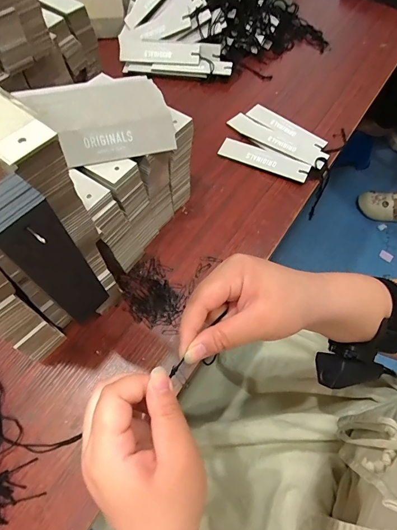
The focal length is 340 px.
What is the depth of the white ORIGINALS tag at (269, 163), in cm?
47.6
